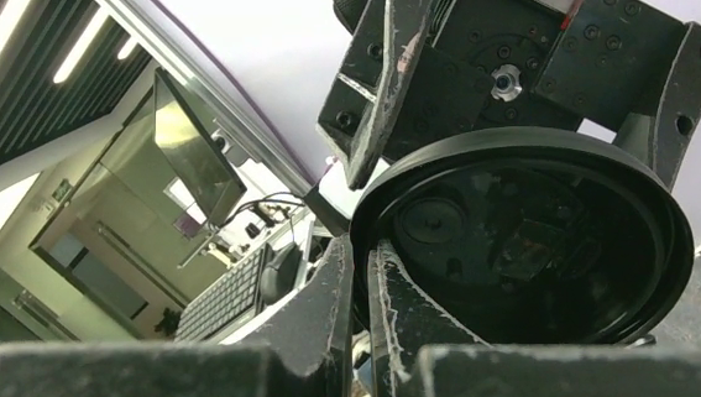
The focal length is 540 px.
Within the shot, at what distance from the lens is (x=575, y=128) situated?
227 millimetres

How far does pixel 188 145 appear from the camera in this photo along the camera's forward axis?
33.53 inches

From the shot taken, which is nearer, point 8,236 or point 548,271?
point 548,271

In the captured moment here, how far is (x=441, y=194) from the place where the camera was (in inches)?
5.57

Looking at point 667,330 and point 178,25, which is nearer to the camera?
point 667,330

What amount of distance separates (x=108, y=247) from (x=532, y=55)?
240.67 inches

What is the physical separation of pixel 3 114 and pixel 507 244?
17.231 ft

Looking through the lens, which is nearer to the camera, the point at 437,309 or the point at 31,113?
the point at 437,309

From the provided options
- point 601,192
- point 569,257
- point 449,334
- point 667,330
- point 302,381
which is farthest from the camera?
point 667,330

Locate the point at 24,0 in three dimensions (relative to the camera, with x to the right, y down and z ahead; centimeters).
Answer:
(-221.8, -134.9, 366.0)

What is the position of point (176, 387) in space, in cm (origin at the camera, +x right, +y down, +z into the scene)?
(-1.0, 1.1, 3.3)

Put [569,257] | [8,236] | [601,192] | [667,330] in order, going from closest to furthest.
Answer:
1. [601,192]
2. [569,257]
3. [667,330]
4. [8,236]

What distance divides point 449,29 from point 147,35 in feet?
2.414

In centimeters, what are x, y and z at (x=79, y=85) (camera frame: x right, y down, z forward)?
(-256.6, -107.2, 512.2)

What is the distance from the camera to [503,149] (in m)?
0.123

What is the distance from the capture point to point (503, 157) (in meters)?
0.124

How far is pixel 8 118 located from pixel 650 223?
5.382 metres

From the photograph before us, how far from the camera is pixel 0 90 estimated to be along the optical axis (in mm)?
4211

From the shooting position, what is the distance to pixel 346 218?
560 millimetres

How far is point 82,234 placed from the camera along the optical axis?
5662mm

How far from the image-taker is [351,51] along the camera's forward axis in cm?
21.5

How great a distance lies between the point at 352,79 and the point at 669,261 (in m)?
0.128

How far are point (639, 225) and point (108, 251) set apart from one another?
619.1 centimetres
